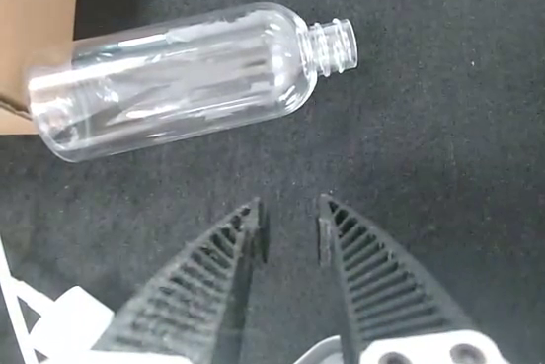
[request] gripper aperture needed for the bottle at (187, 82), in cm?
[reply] 4.0 centimetres
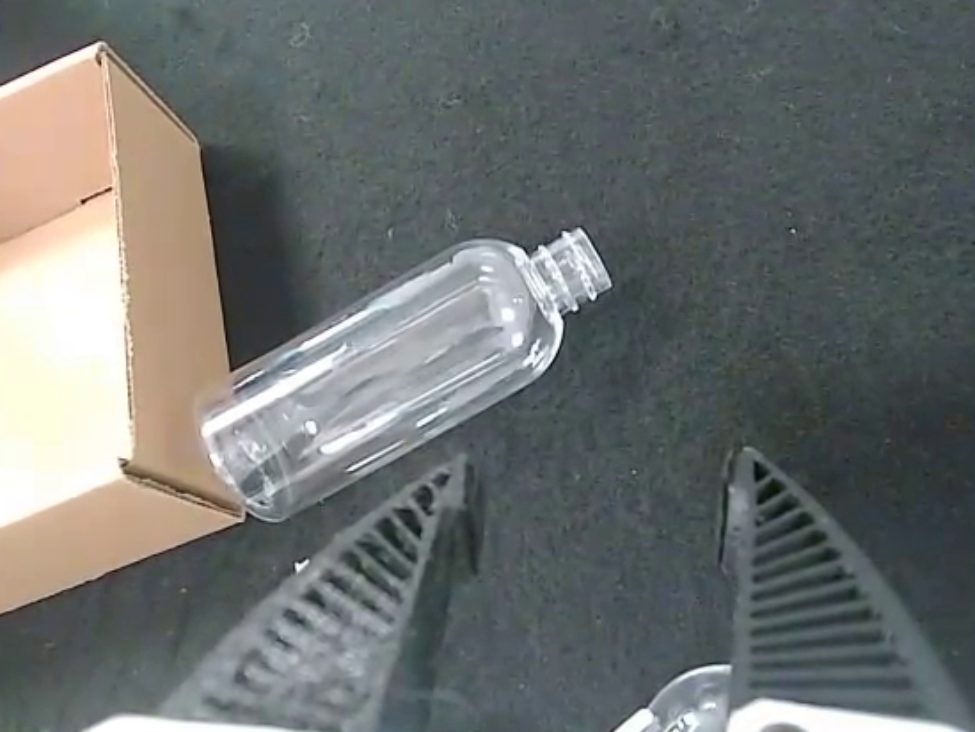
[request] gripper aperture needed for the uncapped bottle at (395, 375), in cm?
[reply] 4.1 centimetres
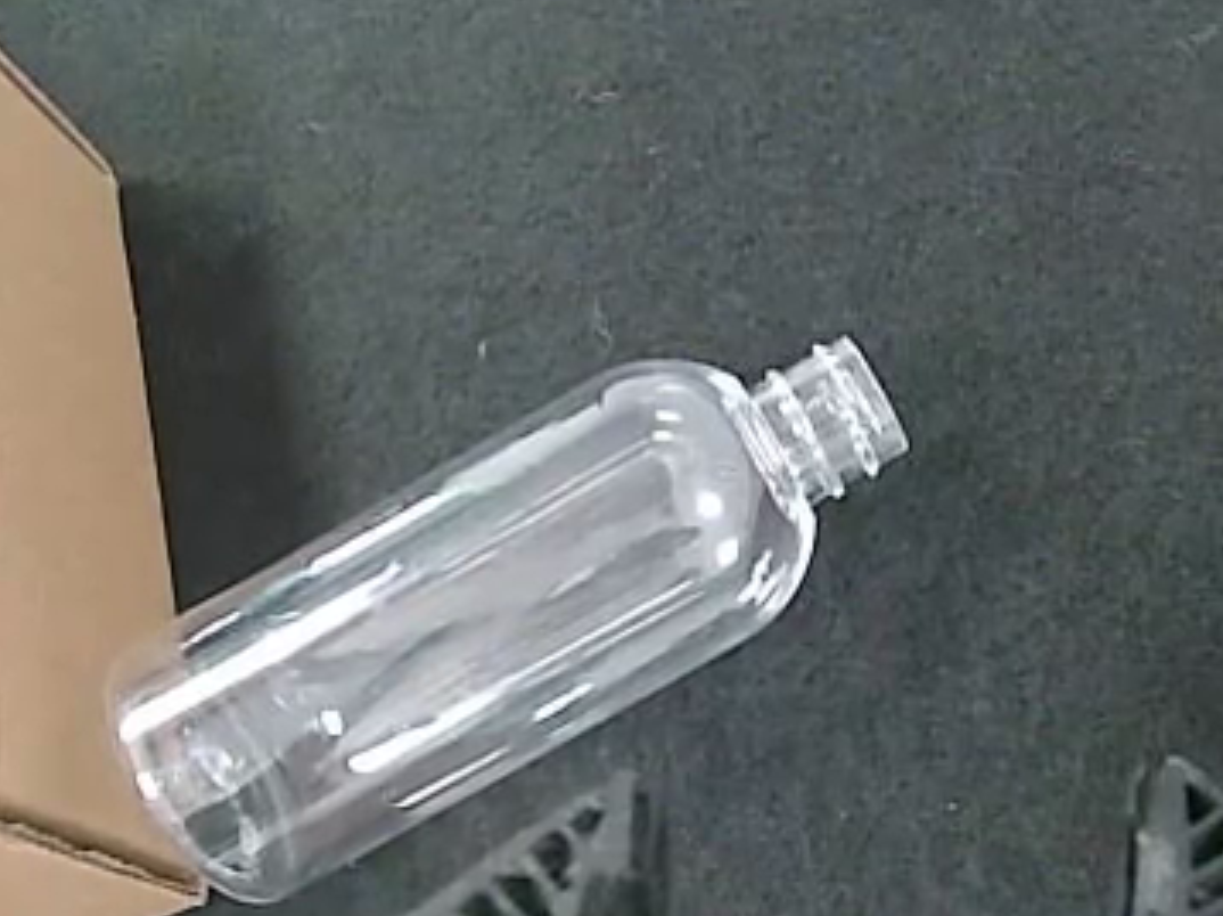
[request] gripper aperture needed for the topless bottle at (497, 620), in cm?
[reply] 4.0 centimetres
